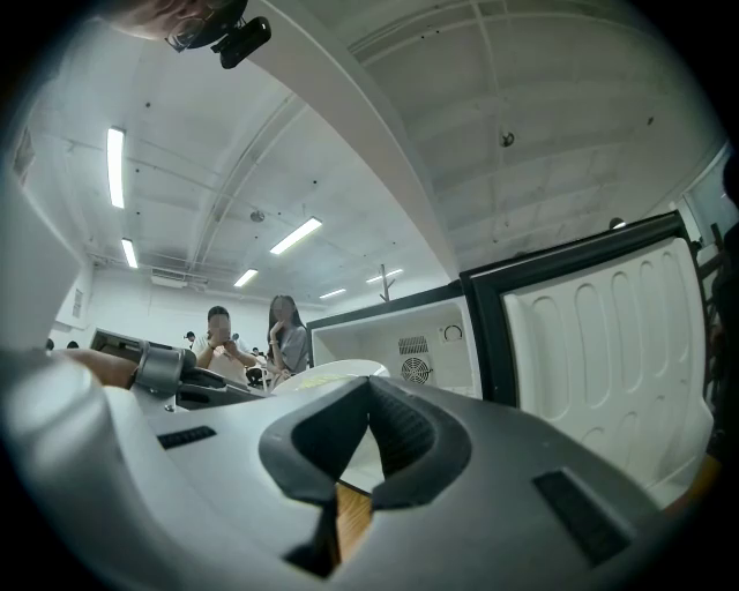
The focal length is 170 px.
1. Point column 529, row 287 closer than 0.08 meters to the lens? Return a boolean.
False
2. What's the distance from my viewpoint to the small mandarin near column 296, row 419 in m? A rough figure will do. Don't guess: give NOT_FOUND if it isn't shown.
NOT_FOUND
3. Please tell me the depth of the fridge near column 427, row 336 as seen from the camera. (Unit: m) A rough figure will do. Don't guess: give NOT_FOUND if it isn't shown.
0.5
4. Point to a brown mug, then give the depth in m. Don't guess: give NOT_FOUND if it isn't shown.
NOT_FOUND
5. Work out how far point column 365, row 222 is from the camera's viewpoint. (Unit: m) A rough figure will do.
3.7
